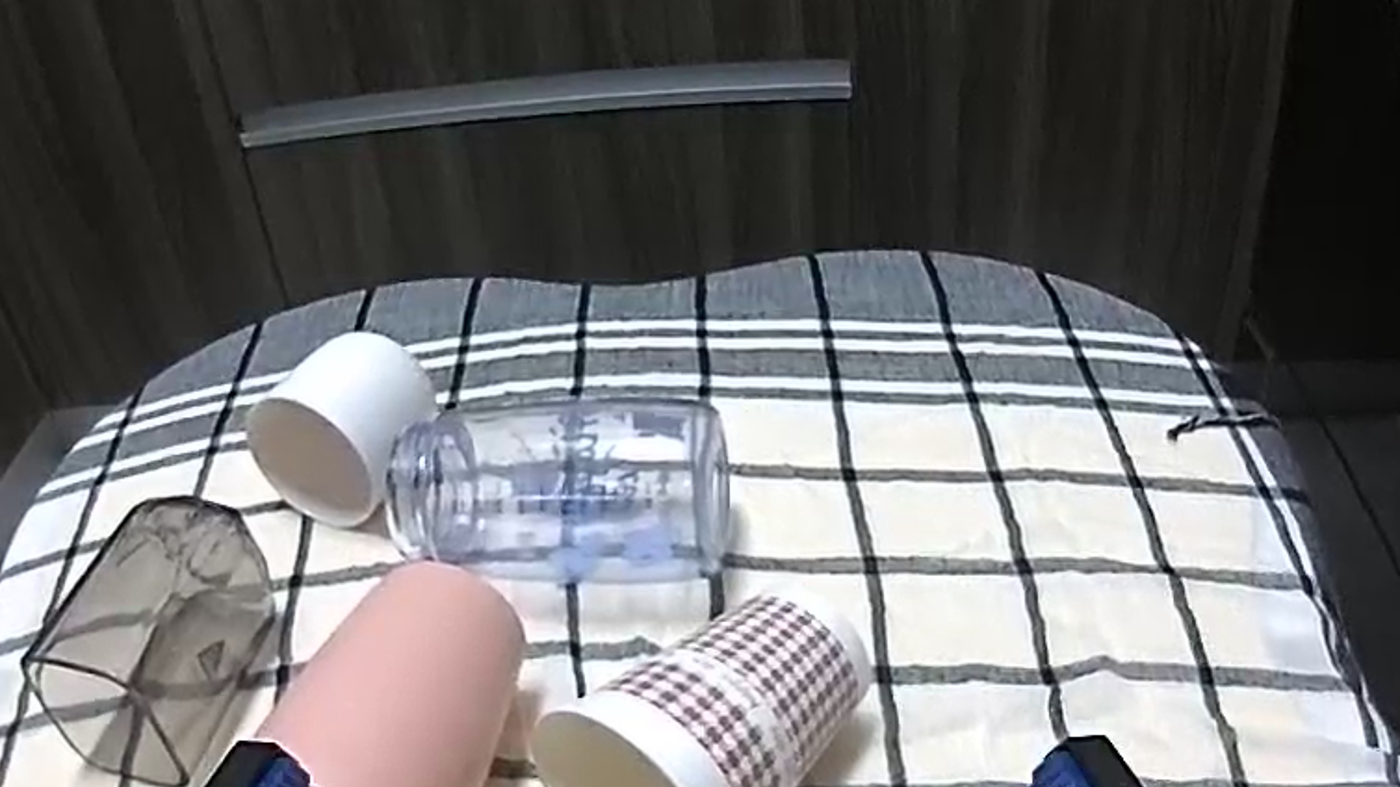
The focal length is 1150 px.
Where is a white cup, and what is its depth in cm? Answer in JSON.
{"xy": [338, 420], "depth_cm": 45.2}
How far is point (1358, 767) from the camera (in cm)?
33.7
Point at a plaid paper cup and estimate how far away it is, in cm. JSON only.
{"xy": [706, 734], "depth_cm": 31.3}
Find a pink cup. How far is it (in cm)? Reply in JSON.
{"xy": [400, 734], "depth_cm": 32.3}
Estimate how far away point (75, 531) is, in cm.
50.5
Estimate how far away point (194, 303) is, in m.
1.194
